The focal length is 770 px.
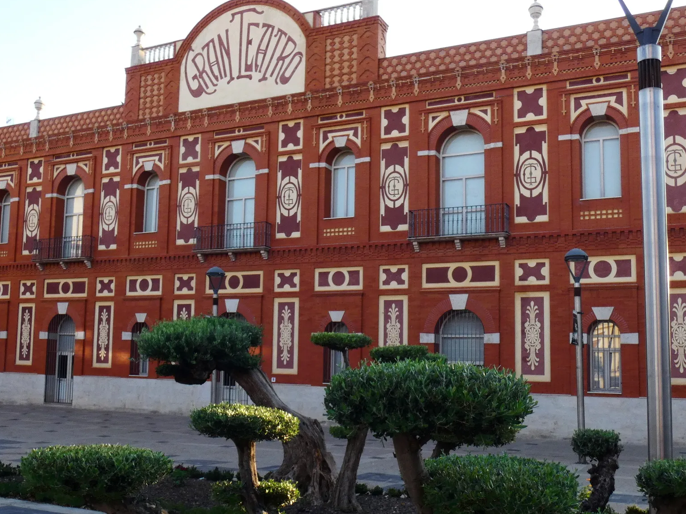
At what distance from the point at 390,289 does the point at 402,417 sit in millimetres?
17623

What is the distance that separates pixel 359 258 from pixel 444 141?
4.27 metres

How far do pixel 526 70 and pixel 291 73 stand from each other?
765 cm

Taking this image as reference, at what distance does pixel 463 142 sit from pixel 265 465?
11808mm

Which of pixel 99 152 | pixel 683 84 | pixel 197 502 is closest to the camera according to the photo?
pixel 197 502

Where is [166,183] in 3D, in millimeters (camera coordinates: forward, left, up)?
(26648, 6105, 2548)

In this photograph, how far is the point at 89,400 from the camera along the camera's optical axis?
2688cm

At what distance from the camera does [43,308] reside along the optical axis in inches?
1126

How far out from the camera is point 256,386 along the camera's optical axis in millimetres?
9827

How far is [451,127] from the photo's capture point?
22.3 metres

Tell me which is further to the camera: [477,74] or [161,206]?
[161,206]

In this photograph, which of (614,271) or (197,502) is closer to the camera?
(197,502)

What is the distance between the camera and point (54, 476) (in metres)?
5.24

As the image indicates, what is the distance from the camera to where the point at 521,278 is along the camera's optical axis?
20789mm

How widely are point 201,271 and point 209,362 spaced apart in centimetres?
1651

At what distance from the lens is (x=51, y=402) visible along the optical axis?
92.5 ft

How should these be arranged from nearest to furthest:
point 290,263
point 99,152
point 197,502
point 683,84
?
point 197,502 → point 683,84 → point 290,263 → point 99,152

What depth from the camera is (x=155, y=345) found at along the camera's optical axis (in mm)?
8772

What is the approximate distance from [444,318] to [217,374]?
27.4ft

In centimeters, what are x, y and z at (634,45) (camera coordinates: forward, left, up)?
(2013, -762, 552)

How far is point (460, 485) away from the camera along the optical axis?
15.1 ft

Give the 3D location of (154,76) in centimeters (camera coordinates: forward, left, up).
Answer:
(2753, 675, 647)
